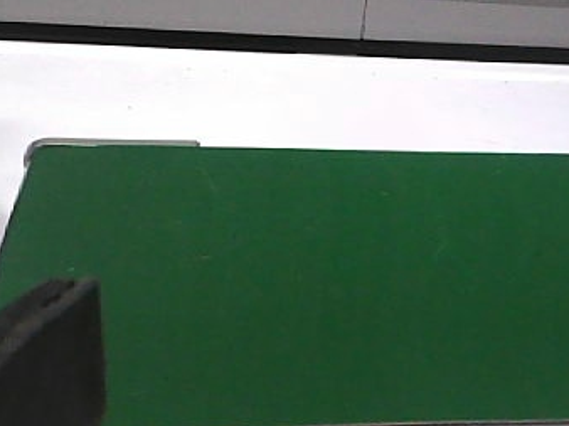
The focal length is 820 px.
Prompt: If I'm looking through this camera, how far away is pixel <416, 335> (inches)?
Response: ~13.2 in

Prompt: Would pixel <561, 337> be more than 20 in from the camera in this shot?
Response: No

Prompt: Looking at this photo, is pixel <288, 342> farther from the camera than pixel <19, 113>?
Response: No

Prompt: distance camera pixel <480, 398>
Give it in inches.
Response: ~12.5 in

